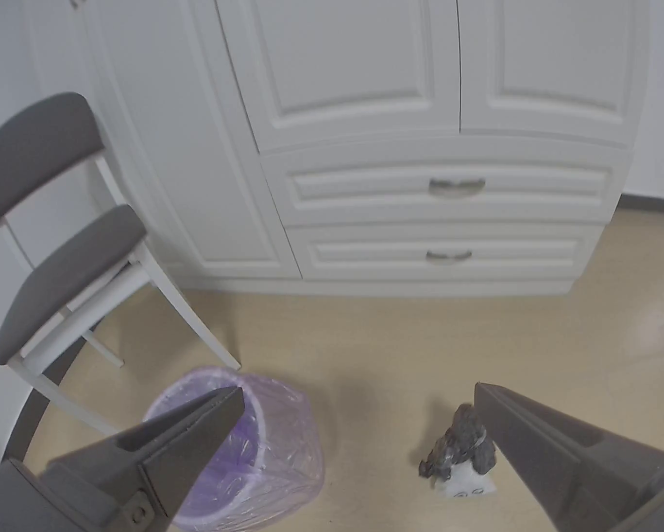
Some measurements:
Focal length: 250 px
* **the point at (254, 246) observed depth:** 690 millimetres
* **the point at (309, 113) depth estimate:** 423 millimetres
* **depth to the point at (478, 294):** 636 millimetres
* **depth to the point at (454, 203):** 469 millimetres
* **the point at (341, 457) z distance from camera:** 430 millimetres
